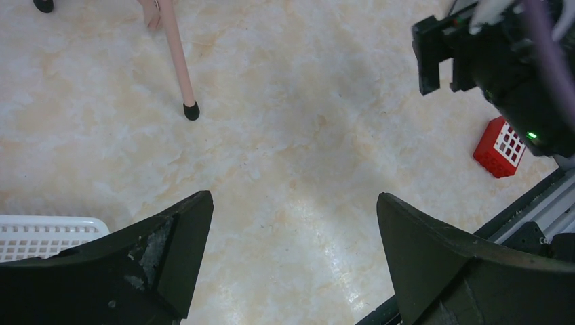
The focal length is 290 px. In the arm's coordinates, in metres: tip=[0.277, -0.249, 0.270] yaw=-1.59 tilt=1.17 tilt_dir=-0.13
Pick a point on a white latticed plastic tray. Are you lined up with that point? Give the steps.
White latticed plastic tray: pixel (36, 236)
Spot straight below the gripper: (239, 230)
Gap right in the image ≈ -0.219 m
Gap up in the image ≈ -0.013 m
Image right, in the arm's axes = (cos(yaw), sin(yaw)) = (cos(-1.59), sin(-1.59)) = (-0.019, -1.000)
Image up, in the arm's axes = (-sin(yaw), cos(yaw)) = (1.000, -0.019)
Move = gap right * image right + gap up * image up = -0.219 * (-0.019, -1.000) + (-0.013) * (1.000, -0.019) = (-0.009, 0.219) m
Target = tip + move = (0.277, -0.249) + (-0.009, 0.219) = (0.268, -0.030) m
Length of the move = sqrt((-0.009)^2 + 0.219^2) = 0.219 m
Lined up (within 0.02 m)? 0.219 >= 0.02, so no
